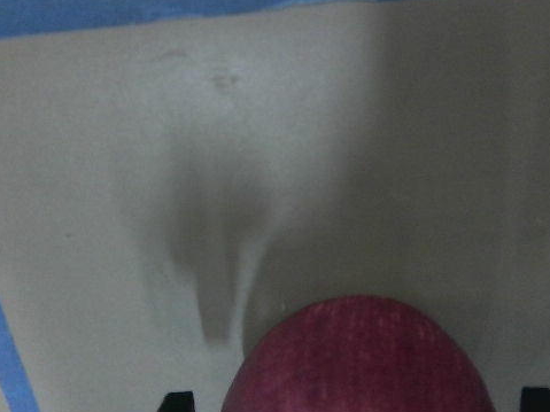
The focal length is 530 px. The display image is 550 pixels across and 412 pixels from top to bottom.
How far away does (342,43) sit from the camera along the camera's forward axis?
12.6 cm

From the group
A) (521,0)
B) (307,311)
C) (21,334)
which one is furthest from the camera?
(21,334)

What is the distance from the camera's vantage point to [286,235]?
14.7 cm

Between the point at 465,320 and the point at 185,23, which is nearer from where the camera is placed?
the point at 185,23

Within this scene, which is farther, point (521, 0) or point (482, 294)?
point (482, 294)

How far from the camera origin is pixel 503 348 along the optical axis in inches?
6.10

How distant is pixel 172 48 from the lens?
0.130 metres

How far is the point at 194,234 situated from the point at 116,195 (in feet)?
0.076

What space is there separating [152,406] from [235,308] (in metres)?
0.048

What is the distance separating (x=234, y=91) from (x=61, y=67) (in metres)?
0.042

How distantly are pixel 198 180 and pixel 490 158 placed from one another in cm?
7.6

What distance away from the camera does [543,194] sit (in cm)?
13.6

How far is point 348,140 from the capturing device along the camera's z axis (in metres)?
0.135

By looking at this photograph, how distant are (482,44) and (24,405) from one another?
175 mm

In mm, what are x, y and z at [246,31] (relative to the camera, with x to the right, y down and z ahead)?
(-7, -41, 127)

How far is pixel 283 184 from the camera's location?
0.462ft

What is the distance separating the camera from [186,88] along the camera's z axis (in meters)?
0.133

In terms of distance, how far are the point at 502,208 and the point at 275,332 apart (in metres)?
0.069

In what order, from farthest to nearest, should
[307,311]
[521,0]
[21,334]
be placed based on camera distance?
[21,334] > [307,311] > [521,0]

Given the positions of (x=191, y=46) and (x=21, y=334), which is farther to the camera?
(x=21, y=334)

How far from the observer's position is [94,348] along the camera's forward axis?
166 millimetres

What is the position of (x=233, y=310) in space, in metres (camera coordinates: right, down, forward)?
(-0.012, 0.031, 0.157)

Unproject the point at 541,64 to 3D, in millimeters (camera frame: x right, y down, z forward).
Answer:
(64, -34, 124)
